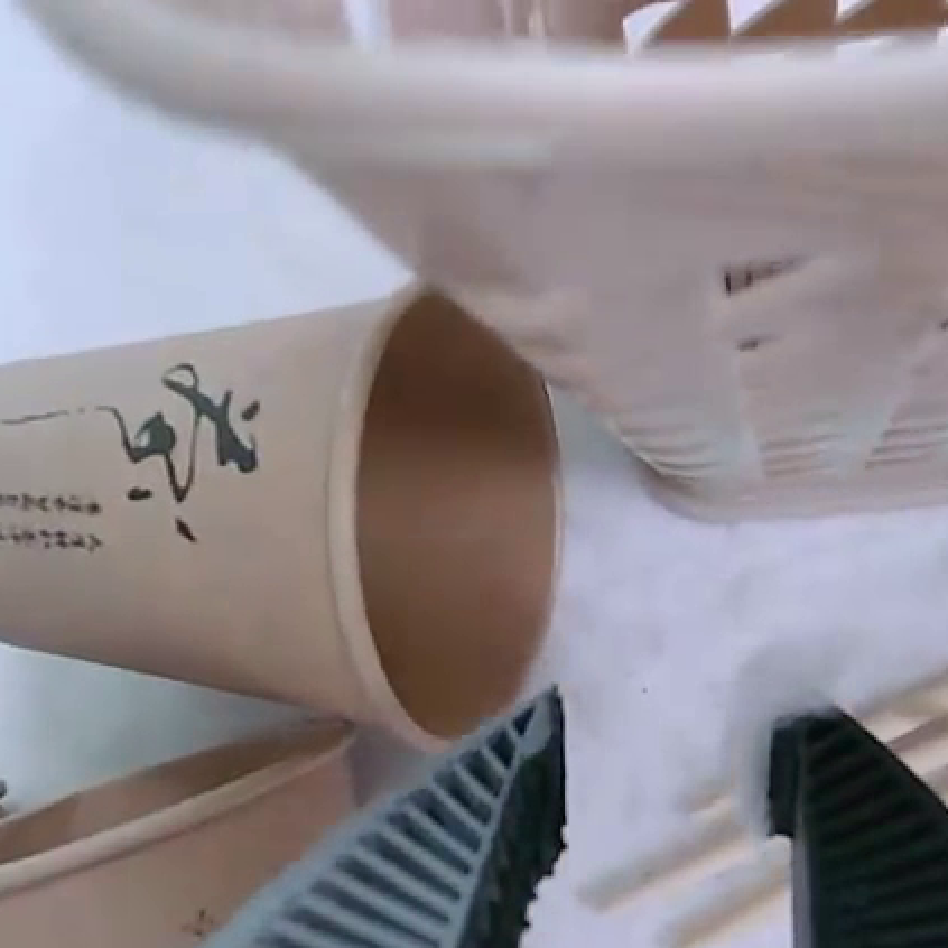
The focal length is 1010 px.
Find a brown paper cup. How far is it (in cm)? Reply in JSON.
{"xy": [296, 509], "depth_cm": 12.8}
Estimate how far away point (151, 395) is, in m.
0.143
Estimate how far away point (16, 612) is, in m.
0.158
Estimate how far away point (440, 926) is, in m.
0.090
